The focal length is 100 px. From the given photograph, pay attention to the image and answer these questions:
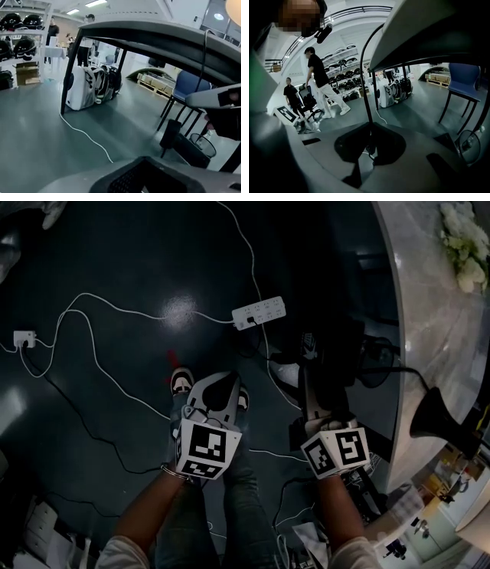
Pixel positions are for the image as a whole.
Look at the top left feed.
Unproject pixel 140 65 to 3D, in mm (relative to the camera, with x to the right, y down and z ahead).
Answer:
(663, -1054, 3212)

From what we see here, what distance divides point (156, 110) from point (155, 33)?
124.3 centimetres

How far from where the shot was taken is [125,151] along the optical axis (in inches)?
25.07

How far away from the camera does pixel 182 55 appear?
25.8 cm

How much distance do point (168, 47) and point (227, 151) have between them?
5.236ft

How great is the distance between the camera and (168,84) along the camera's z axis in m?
2.072

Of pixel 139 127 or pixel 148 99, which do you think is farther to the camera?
pixel 148 99

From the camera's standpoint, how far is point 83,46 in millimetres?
2494

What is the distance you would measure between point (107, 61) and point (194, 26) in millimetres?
3432

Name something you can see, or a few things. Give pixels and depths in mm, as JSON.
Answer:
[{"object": "curved table", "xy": [178, 38], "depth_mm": 246}]

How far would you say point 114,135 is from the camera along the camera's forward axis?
2.491ft

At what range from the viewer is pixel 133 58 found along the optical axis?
340.2 cm

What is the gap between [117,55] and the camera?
13.621ft

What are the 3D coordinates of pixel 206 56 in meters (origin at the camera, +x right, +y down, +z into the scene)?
(0.241, -0.130, 0.207)

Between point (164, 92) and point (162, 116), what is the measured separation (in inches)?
42.05

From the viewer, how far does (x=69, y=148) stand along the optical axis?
0.572 m

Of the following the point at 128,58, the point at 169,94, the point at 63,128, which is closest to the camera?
the point at 63,128

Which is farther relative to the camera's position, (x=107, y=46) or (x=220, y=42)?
(x=107, y=46)
